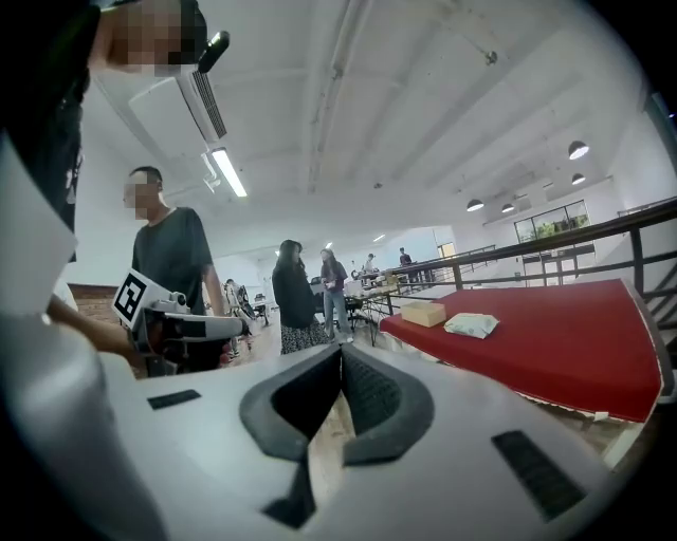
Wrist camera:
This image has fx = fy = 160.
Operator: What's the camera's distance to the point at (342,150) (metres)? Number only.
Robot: 2.95
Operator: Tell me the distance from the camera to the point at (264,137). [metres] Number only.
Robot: 2.13
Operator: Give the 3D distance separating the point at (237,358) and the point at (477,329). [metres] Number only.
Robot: 3.25
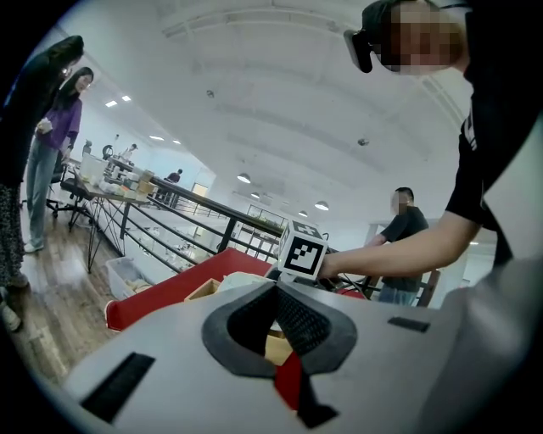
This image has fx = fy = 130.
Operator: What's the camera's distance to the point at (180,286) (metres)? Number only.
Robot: 0.31
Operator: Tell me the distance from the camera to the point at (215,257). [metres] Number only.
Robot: 0.65
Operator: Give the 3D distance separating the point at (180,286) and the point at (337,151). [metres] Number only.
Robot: 4.19
